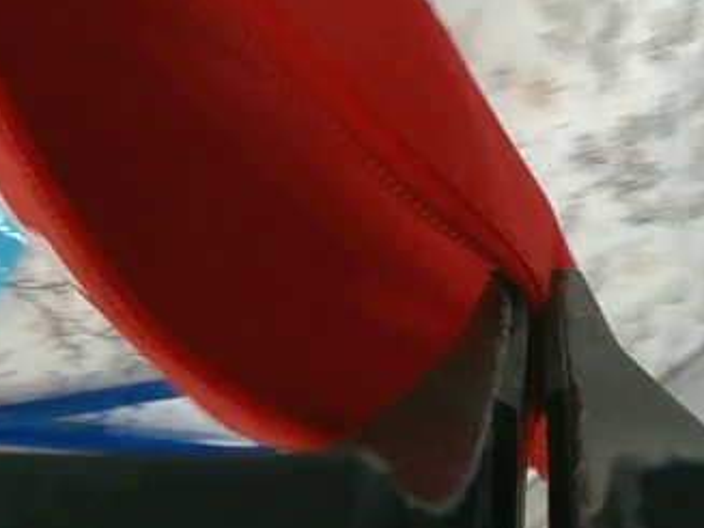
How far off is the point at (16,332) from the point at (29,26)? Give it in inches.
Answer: 6.4
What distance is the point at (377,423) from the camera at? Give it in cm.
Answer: 9.0
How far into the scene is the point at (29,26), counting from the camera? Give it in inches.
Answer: 5.3
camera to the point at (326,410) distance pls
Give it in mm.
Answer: 149
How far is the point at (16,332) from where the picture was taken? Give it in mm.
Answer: 280
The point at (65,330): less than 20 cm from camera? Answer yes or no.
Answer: No.
